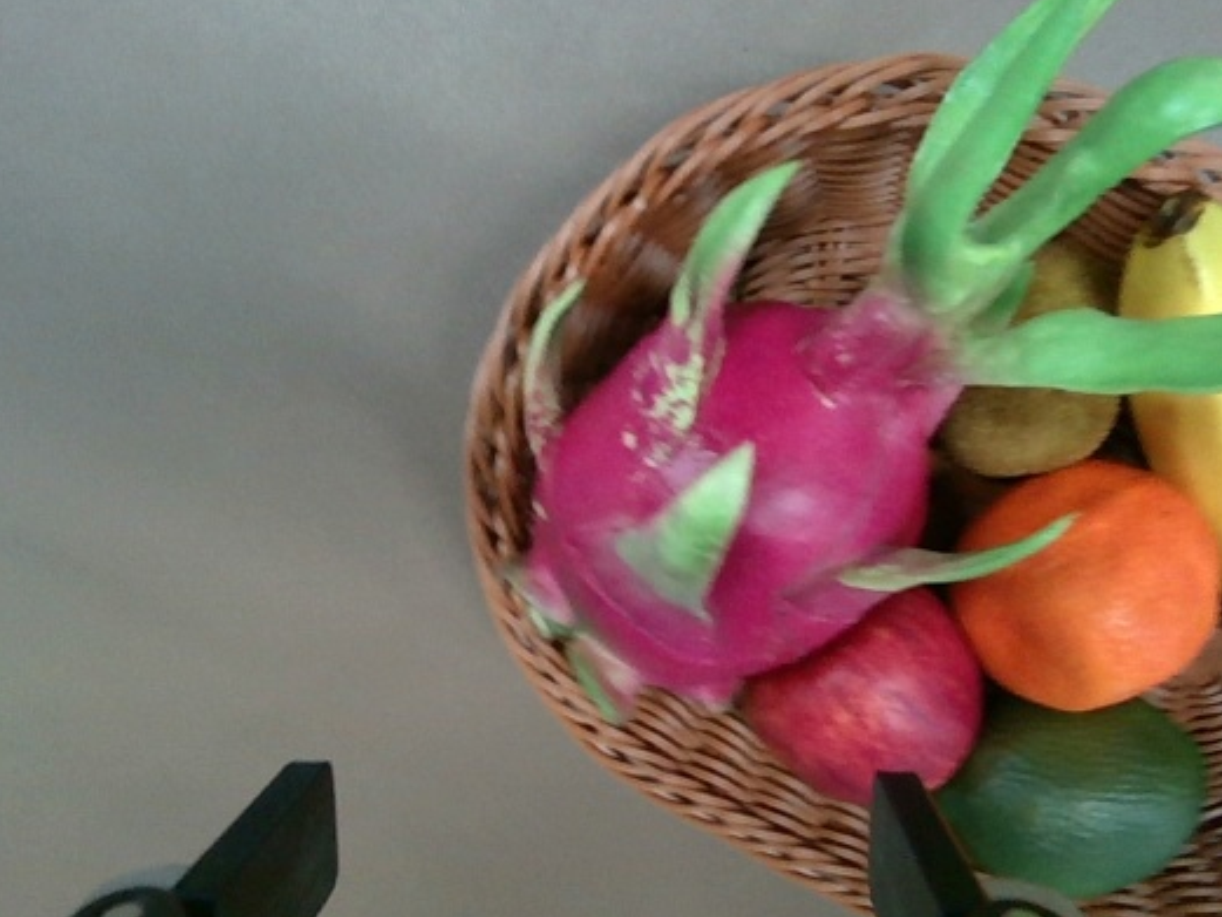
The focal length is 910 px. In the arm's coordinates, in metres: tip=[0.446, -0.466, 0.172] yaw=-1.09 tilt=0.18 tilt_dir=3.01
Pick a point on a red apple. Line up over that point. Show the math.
Red apple: pixel (885, 697)
Where the gripper would land: (649, 657)
Error right in the image ~ 0.064 m
Error up in the image ~ -0.023 m
Image right, in the arm's axes = (cos(yaw), sin(yaw)) = (cos(-1.09), sin(-1.09)) = (0.462, -0.887)
Image up, in the arm's axes = (-sin(yaw), cos(yaw)) = (0.887, 0.462)
Move = error right * image right + error up * image up = 0.064 * (0.462, -0.887) + (-0.023) * (0.887, 0.462) = (0.009, -0.067) m
Goal = tip + move = (0.446, -0.466) + (0.009, -0.067) = (0.455, -0.533) m
Length of the move = sqrt(0.009**2 + (-0.067)**2) = 0.068 m
Lined up before the move (within 0.02 m)? 0.068 >= 0.02, so no
